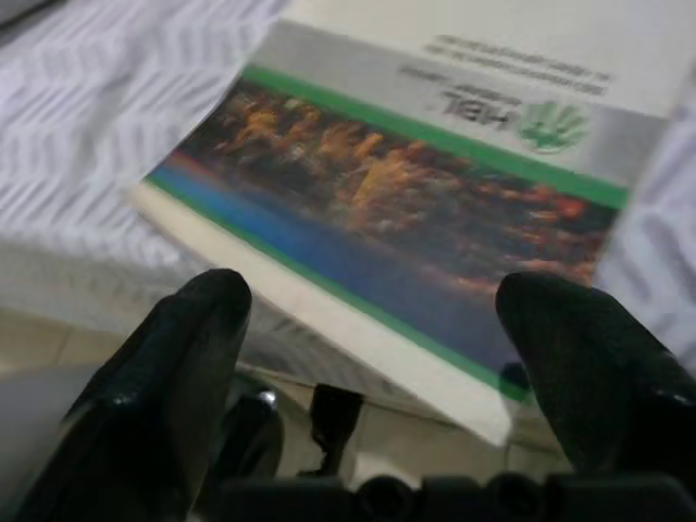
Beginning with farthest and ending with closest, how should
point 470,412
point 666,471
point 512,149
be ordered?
point 512,149
point 470,412
point 666,471

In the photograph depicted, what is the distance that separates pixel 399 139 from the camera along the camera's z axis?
0.606 feet

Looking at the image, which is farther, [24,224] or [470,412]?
[24,224]

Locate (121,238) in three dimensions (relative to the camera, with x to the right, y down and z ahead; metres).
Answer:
(-0.117, -0.010, 0.227)

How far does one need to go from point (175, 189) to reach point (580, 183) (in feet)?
0.587

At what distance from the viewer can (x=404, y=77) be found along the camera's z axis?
196 millimetres

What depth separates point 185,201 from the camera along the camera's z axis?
8.44 inches

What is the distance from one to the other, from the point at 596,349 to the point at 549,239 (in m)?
0.090

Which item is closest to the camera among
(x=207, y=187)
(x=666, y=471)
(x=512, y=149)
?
(x=666, y=471)

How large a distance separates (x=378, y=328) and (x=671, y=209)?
105 millimetres

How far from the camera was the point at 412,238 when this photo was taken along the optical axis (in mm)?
166

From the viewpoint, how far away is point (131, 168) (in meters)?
0.233

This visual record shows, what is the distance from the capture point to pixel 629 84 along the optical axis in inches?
6.41

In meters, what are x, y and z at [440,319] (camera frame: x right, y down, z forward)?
(0.032, 0.021, 0.152)

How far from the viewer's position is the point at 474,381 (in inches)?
5.38

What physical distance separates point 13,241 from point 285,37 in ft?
0.661

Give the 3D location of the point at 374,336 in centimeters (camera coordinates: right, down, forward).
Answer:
(0.9, 2.9, 16.0)

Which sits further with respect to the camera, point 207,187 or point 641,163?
point 207,187

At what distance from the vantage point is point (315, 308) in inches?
6.88

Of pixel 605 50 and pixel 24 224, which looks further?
pixel 24 224

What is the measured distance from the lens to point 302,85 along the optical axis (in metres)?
0.213

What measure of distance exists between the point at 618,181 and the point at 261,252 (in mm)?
139

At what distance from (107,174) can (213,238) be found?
0.083 meters
